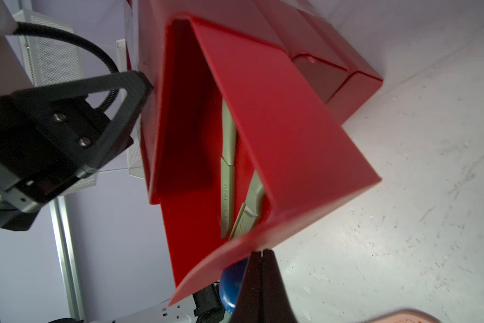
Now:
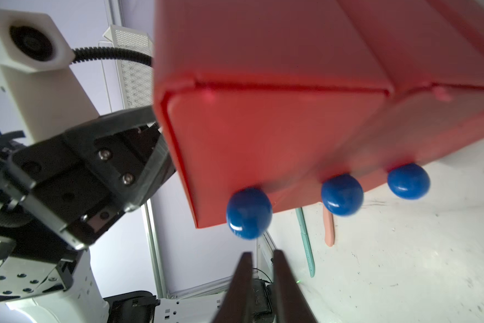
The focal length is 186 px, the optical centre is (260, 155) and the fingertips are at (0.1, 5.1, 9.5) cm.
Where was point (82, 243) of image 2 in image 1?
[34, 202]
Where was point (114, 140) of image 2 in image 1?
[69, 107]
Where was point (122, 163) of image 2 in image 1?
[78, 127]
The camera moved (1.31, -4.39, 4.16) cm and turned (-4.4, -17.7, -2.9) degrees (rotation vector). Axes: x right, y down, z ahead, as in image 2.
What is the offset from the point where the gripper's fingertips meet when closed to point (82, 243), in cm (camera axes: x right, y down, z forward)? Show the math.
In image 1: (34, 202)
Lens distortion: small
Without the rotation = (34, 202) rotated by (4.4, 17.7, 2.9) degrees = (140, 170)
Parallax in y = 170 - 243 = -73 px
Pixels from centre = 170 - 155 = 15 px
Depth = (focal length × move down - pixels from centre × move ahead) / parallax = (186 × (-4.39) - 15 × 4.16) / (-73) = (-816.54 - 62.4) / (-73) = -878.94 / (-73) = 12.0 cm
Right of the camera ≈ -11.5 cm
Down from the camera ≈ 5.3 cm
From the fingertips = (right, down, depth) - fingertips = (-11.5, 5.3, 12.0) - (0.1, 5.1, 9.5) = (-11.6, 0.2, 2.5) cm
Would closing now pinch that exact spot? no
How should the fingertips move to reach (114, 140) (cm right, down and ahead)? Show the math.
In image 1: (69, 107)
Lens distortion: small
Without the rotation = (69, 107) rotated by (4.4, 17.7, 2.9) degrees = (161, 97)
Parallax in x = 161 - 114 = 47 px
Pixels from centre = 161 - 260 = -99 px
Depth = (focal length × move right - pixels from centre × move ahead) / parallax = (186 × 1.31 - (-99) × 4.16) / 47 = (243.66 - (-411.84)) / 47 = 655.5 / 47 = 13.9 cm
Right of the camera = (x - centre x) × depth / focal length = (114 - 260) × 13.9 / 186 = -10.9 cm
Down from the camera = (y - centre y) × depth / focal length = (140 - 155) × 13.9 / 186 = -1.1 cm
From the fingertips = (right, down, depth) - fingertips = (-10.9, -1.1, 13.9) - (0.1, 5.1, 9.5) = (-11.0, -6.2, 4.4) cm
Would closing now pinch that exact spot? no
